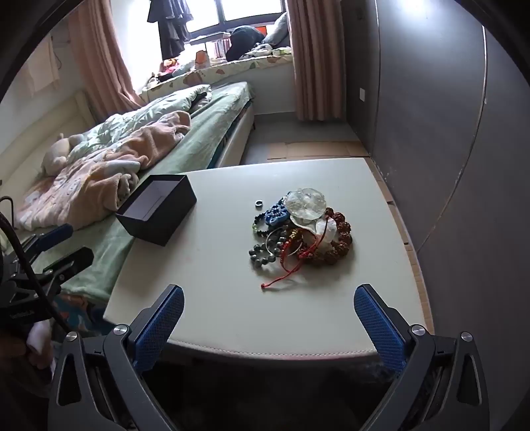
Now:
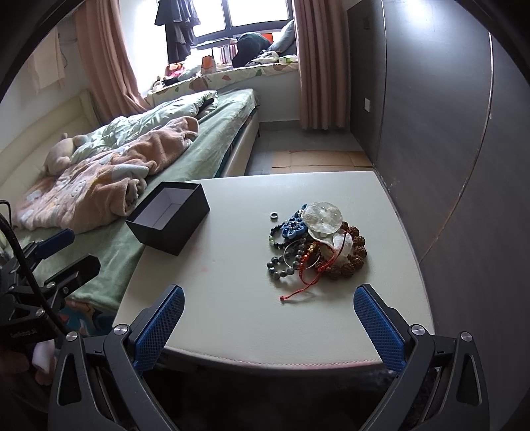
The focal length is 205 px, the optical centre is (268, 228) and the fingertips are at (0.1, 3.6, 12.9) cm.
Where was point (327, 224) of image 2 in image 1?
[310, 210]
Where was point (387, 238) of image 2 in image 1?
[375, 225]
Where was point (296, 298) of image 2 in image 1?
[277, 286]
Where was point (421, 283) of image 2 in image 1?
[412, 271]
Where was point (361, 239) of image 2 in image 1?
[346, 225]
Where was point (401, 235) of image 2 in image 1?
[391, 221]
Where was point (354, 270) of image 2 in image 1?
[338, 257]
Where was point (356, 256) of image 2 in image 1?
[341, 242]
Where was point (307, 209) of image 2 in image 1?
[290, 195]
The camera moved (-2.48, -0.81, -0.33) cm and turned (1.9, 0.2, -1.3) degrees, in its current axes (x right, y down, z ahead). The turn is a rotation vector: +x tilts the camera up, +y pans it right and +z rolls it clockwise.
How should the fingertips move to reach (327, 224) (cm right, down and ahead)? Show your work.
Same point in image 1: (310, 210)
Lens distortion: small
Without the rotation = (310, 210) rotated by (-1.9, -0.2, 1.3) degrees = (309, 218)
Disparity in x = 309 - 327 = -18 px
Pixels from centre = 309 - 268 = 41 px
Depth = (focal length * move right - pixels from centre * move ahead) / disparity = (205 * (-2.48) - 41 * (-0.33)) / (-18) = (-508.4 - (-13.53)) / (-18) = -494.87 / (-18) = 27.5 cm
Right of the camera ≈ 8.2 cm
Down from the camera ≈ -0.6 cm
Offset = (right, down, depth) - fingertips = (8.2, -0.6, 27.5) - (0.1, 3.6, 12.9) = (8.1, -4.2, 14.6) cm
If I closed now, would that point be between the fingertips? no
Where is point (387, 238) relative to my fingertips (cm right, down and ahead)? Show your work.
Same point in image 1: (375, 225)
Lens distortion: too large to triangulate
Estimated depth ≈ 26.9 cm
Right of the camera ≈ 17.9 cm
Down from the camera ≈ 1.5 cm
Offset = (right, down, depth) - fingertips = (17.9, 1.5, 26.9) - (0.1, 3.6, 12.9) = (17.8, -2.1, 14.0) cm
If I closed now, would that point be between the fingertips? no
